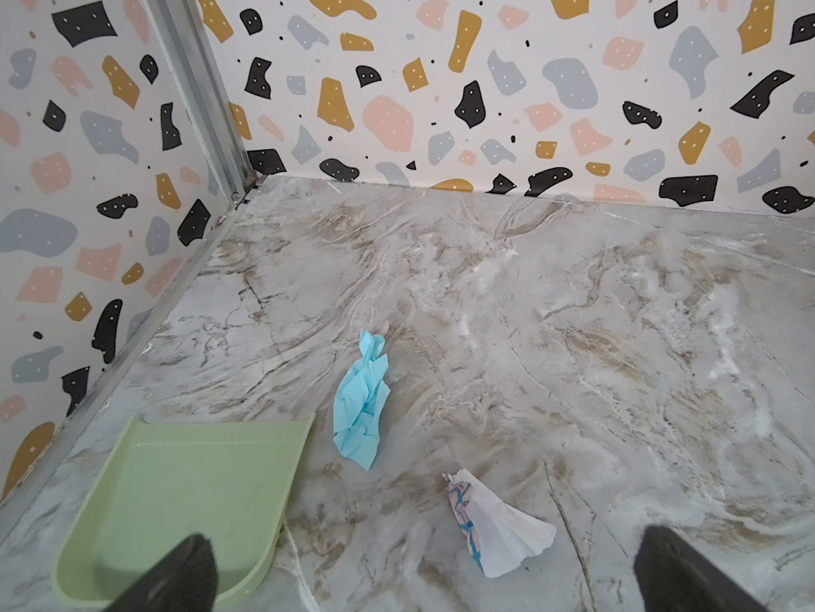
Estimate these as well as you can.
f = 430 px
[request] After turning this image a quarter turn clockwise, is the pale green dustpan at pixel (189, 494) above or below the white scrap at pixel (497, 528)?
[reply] above
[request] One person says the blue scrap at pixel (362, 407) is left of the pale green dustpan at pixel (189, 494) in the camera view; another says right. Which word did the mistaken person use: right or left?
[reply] left
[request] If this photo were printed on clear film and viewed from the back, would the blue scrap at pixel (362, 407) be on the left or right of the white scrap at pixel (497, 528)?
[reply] right
